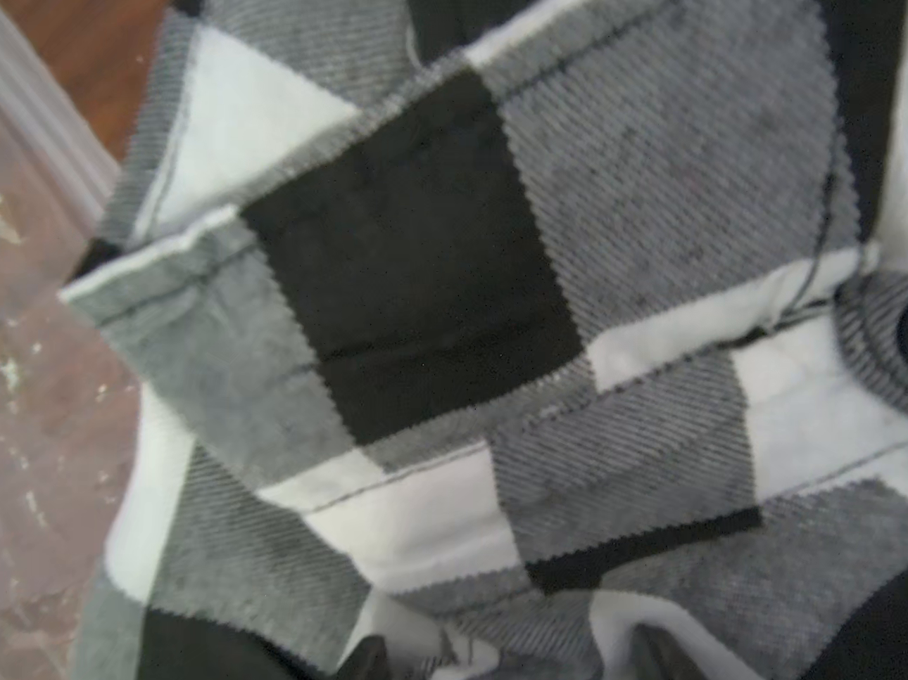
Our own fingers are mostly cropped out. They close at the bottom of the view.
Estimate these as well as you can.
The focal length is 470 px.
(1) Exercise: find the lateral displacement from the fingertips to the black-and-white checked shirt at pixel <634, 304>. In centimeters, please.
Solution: 2.1 cm to the right
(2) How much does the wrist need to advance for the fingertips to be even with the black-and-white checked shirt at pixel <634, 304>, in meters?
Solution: 0.012 m
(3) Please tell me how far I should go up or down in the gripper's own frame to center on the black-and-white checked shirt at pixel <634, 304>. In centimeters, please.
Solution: 6.5 cm up
